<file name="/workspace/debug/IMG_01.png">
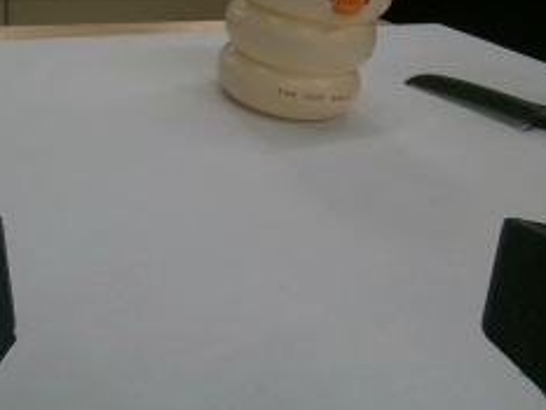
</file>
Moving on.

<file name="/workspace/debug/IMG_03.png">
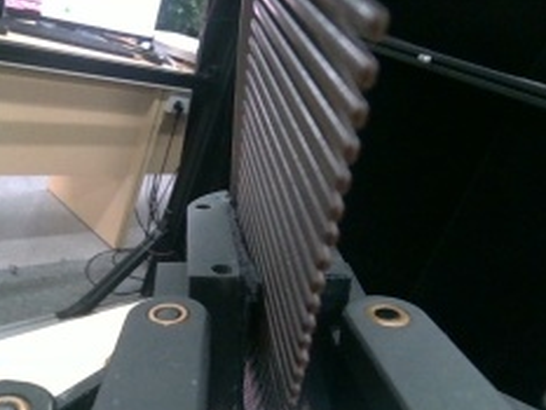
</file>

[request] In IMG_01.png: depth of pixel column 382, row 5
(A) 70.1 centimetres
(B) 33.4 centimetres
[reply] B
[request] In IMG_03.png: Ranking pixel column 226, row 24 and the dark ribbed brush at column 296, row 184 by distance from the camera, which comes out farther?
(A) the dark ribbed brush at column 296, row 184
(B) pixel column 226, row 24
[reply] B
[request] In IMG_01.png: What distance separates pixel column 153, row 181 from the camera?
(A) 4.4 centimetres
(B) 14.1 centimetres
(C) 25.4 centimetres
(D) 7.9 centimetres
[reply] C
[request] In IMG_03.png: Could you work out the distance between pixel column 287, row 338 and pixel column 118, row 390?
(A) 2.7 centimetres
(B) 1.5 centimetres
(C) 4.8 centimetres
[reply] A
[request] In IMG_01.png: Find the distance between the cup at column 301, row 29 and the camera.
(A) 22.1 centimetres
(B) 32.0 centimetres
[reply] B
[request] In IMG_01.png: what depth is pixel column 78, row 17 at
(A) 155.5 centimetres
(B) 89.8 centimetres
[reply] A
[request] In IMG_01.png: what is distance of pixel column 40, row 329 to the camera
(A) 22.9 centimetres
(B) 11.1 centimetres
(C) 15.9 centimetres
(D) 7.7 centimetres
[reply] C
